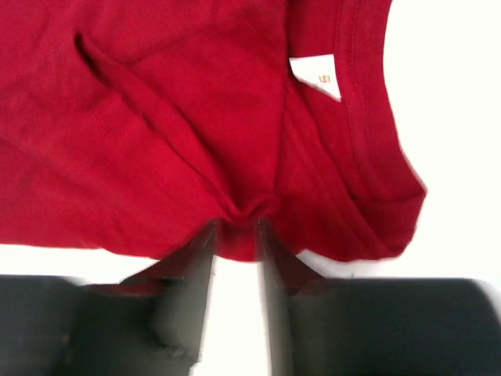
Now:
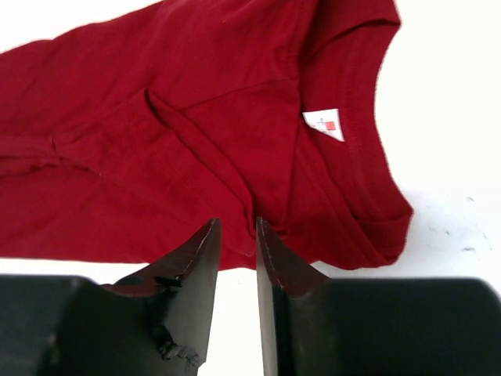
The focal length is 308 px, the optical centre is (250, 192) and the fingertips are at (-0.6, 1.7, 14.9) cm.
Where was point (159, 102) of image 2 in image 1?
[97, 51]
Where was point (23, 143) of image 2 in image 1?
out of view
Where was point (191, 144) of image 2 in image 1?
[142, 108]
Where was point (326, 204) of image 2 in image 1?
[316, 181]
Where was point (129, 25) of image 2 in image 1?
out of view
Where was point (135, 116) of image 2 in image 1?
[66, 71]
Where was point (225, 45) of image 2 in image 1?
out of view
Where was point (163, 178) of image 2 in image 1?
[108, 152]
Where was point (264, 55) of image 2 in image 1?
out of view
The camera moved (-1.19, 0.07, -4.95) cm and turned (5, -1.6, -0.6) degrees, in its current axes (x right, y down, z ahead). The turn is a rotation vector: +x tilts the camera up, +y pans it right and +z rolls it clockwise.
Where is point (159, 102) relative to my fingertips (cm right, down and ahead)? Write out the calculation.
Match in image 1: (97, 51)
Lens distortion: small
Corrected for the turn = (97, 51) rotated by (-5, 1.6, 0.6) degrees = (114, 82)
Parallax in x = 114 - 159 = -45 px
Pixels from centre = 114 - 250 = -136 px
Depth = (focal length × move right - pixels from centre × move ahead) / parallax = (308 × (-1.19) - (-136) × (-4.95)) / (-45) = (-366.52 - 673.2) / (-45) = -1039.72 / (-45) = 23.1 cm
Right of the camera = (x - centre x) × depth / focal length = (159 - 250) × 23.1 / 308 = -6.8 cm
Down from the camera = (y - centre y) × depth / focal length = (102 - 192) × 23.1 / 308 = -6.8 cm
Offset = (right, down, depth) - fingertips = (-6.8, -6.8, 23.1) - (-0.6, 1.7, 14.9) = (-6.2, -8.5, 8.2) cm
Is that point where the fingertips would close? no
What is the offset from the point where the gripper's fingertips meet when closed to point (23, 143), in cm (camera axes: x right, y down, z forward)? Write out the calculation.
Match in image 1: out of view, so can't triangulate
Depth by eye ≈ 28.0 cm
Right of the camera ≈ -21.0 cm
Down from the camera ≈ -4.5 cm
Offset = (right, down, depth) - fingertips = (-21.0, -4.5, 28.0) - (-0.6, 1.7, 14.9) = (-20.4, -6.2, 13.1) cm
Is that point where the fingertips would close? no
